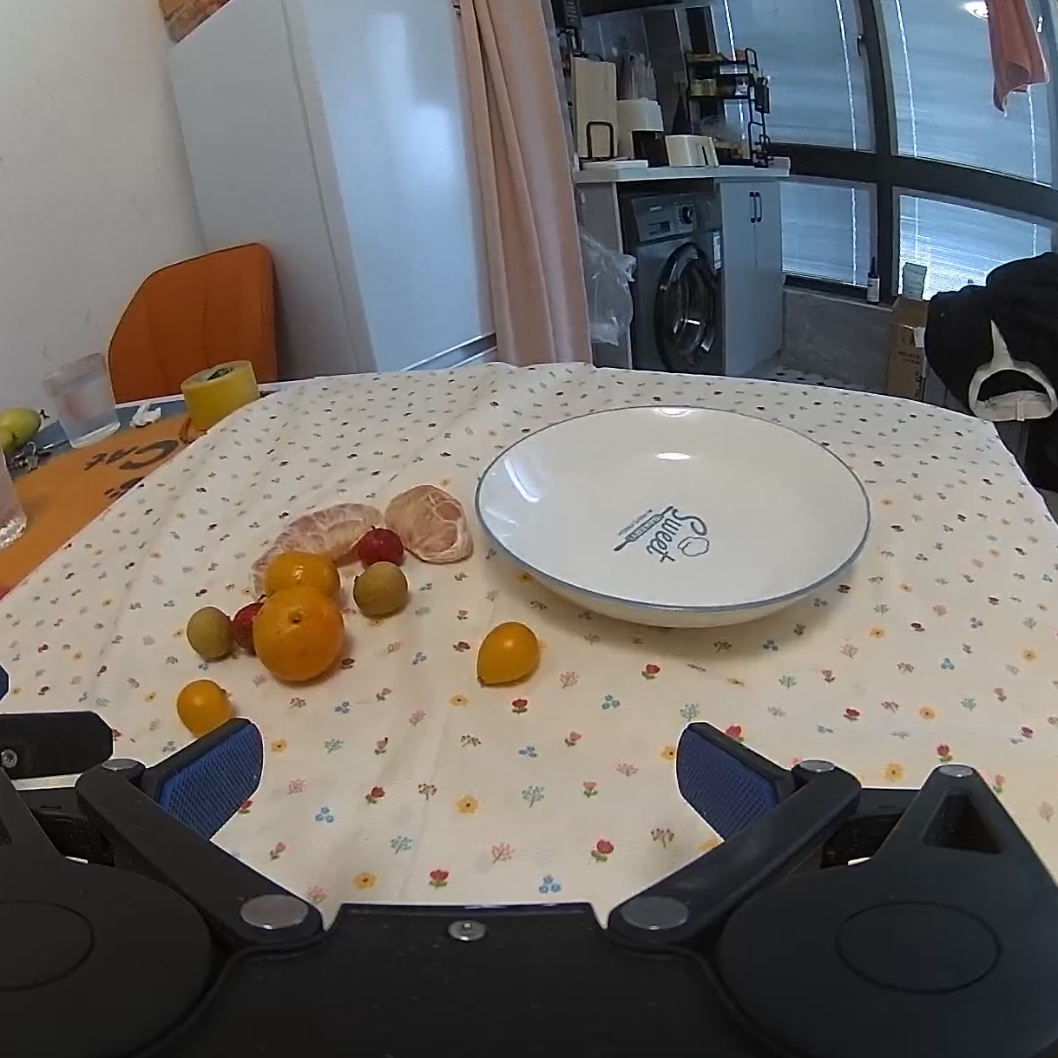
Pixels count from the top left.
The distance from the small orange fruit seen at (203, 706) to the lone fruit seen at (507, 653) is 13.6 cm.
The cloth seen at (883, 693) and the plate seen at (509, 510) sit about 21.0 cm from each other.
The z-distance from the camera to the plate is 34.6 cm.
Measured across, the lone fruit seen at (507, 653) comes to 2.7 cm.
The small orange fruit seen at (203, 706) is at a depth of 26.6 cm.
